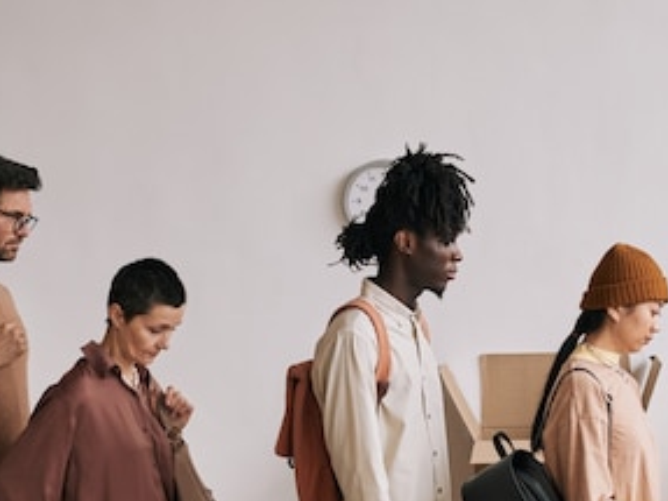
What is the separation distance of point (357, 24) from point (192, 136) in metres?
0.64

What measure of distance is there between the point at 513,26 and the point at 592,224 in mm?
675

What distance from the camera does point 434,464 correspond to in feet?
10.8

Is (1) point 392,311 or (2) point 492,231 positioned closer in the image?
(1) point 392,311

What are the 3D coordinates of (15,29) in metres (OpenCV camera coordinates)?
(-1.03, -0.72, 5.23)

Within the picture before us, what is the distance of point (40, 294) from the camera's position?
17.0 ft

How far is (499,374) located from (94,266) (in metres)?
1.37

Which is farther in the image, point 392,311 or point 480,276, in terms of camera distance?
point 480,276

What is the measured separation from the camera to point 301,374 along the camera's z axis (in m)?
3.28

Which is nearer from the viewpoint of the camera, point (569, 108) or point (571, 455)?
point (571, 455)

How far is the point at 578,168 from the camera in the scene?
489 centimetres

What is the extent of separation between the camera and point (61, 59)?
5.20m

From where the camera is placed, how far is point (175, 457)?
3461 millimetres

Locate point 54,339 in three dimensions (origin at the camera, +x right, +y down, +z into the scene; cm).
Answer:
(-90, 29, 517)

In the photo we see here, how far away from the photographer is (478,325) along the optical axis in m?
4.93

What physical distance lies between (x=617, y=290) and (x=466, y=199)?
41cm

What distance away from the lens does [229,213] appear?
507cm

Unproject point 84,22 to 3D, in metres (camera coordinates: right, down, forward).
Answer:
(-0.80, -0.74, 5.19)

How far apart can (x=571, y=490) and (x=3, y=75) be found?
9.46 ft

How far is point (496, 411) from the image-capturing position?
479 cm

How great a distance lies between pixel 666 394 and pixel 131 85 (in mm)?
1986
